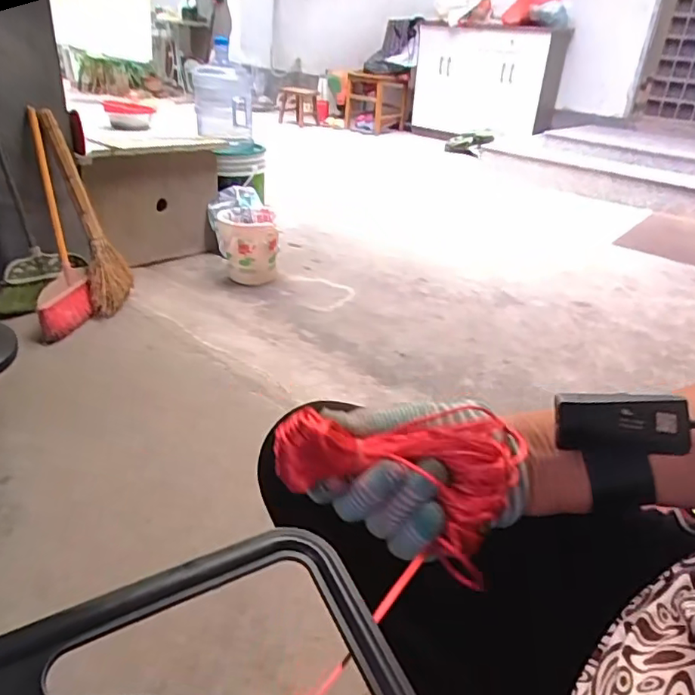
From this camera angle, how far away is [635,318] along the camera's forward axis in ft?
6.320

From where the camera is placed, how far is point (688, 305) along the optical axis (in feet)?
6.674

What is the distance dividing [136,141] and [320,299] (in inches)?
47.47

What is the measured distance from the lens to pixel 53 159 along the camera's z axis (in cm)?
170.2

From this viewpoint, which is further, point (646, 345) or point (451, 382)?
point (646, 345)

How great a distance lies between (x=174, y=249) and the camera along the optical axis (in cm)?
230.0

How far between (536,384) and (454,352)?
0.953 feet

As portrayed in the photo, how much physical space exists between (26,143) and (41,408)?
896 millimetres

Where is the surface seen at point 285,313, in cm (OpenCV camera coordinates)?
(-21.3, -11.8, 191.1)

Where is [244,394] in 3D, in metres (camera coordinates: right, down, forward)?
(-0.259, 0.119, 1.403)

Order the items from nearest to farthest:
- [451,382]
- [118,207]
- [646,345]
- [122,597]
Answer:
1. [122,597]
2. [451,382]
3. [646,345]
4. [118,207]

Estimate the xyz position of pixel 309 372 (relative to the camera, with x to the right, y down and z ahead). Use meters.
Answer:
(-0.105, 0.068, 1.540)

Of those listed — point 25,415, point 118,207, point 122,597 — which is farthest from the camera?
point 118,207

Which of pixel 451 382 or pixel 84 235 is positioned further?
pixel 84 235

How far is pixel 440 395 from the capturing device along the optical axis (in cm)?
147.2

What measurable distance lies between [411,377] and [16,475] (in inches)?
36.71

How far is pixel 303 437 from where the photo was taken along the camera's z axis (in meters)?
0.304

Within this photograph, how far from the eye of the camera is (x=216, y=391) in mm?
1406

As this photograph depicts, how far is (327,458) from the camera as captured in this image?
30.7 cm

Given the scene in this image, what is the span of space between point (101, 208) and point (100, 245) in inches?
12.52

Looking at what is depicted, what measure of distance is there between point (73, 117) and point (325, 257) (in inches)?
41.83

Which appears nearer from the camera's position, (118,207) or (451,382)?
(451,382)

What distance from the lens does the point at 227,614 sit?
0.846 meters
